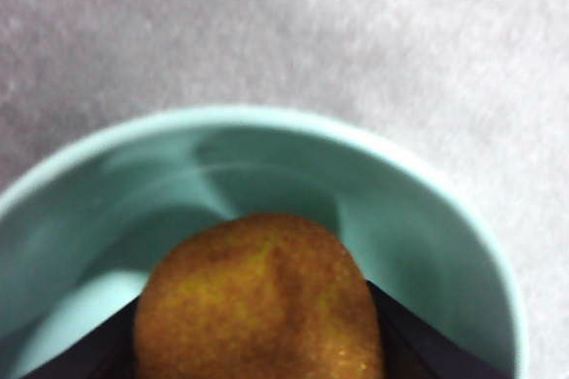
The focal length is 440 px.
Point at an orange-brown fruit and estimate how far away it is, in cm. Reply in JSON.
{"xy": [257, 330], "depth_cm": 8.6}
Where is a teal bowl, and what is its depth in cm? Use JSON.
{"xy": [67, 247], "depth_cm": 11.5}
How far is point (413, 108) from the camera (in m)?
0.132
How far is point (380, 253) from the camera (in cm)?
13.2
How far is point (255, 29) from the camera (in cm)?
12.4
